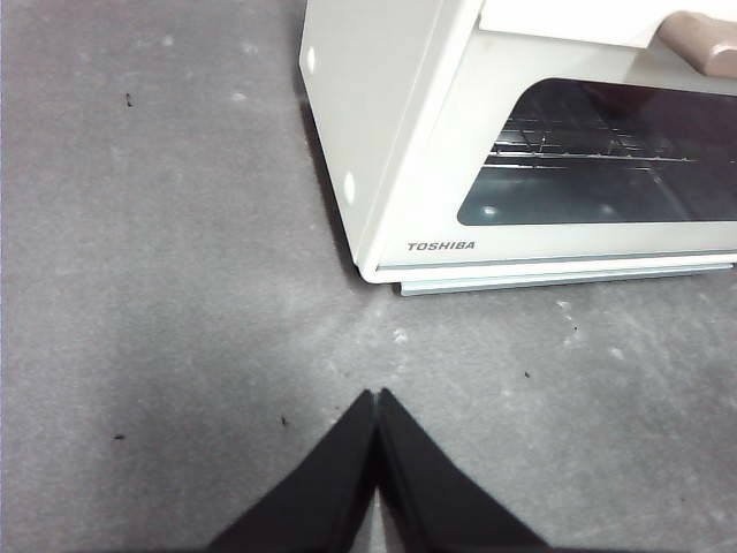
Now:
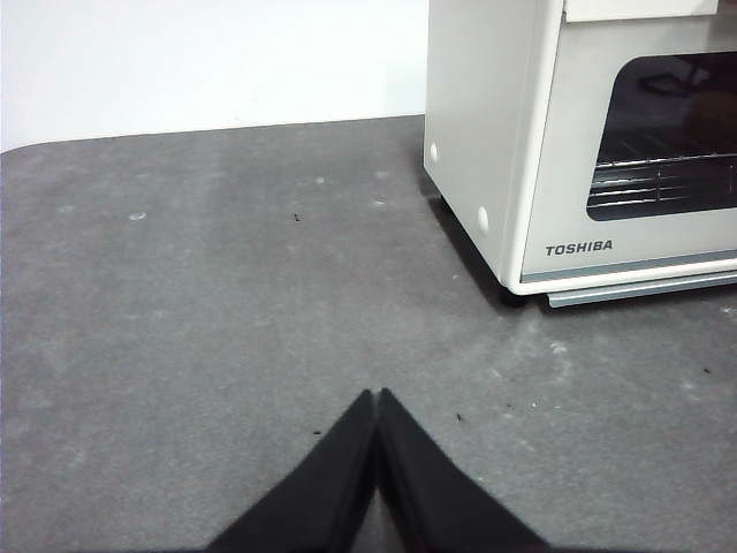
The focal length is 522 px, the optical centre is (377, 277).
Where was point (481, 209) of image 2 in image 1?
[350, 175]
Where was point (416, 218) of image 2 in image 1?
[281, 129]
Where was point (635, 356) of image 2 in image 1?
[468, 353]
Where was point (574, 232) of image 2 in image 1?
[439, 232]
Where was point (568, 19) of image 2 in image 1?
[482, 25]
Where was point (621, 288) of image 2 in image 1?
[472, 282]
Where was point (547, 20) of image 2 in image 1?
[457, 19]
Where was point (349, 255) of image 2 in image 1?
[191, 175]
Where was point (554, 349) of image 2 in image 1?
[396, 338]
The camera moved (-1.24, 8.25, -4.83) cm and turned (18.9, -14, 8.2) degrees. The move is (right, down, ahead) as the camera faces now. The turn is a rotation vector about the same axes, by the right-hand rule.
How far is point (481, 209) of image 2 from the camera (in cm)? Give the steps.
Match in image 1: (350, 175)
Lens distortion: small
Corrected for the turn = (350, 175) rotated by (-18.9, 14, -8.2) degrees = (477, 345)
Shift in y = 345 − 209 = 136 px
Pixels from centre = 345 − 277 = 68 px
Depth = (focal length × move down − pixels from centre × move ahead) / shift = (522 × 8.25 − 68 × (-4.83)) / 136 = (4306.5 − (-328.44)) / 136 = 4634.94 / 136 = 34.1 cm
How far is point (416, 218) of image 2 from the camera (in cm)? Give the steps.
Match in image 1: (281, 129)
Lens distortion: small
Corrected for the turn = (281, 129) rotated by (-18.9, 14, -8.2) degrees = (404, 312)
Shift in y = 312 − 218 = 94 px
Pixels from centre = 312 − 277 = 35 px
Depth = (focal length × move down − pixels from centre × move ahead) / shift = (522 × 8.25 − 35 × (-4.83)) / 94 = (4306.5 − (-169.05)) / 94 = 4475.55 / 94 = 47.6 cm
